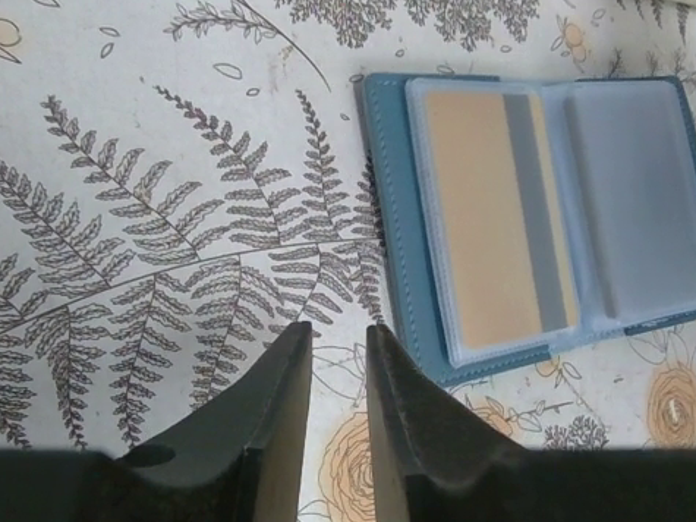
pixel (515, 421) range from camera: 220 mm
pixel (123, 434) camera distance: 159 mm
estimated depth of pixel (411, 238): 202 mm
pixel (135, 118) z distance from camera: 170 mm
pixel (53, 93) distance from lens: 161 mm
pixel (224, 267) range from camera: 178 mm
distance pixel (135, 118) to pixel (53, 93): 21 mm
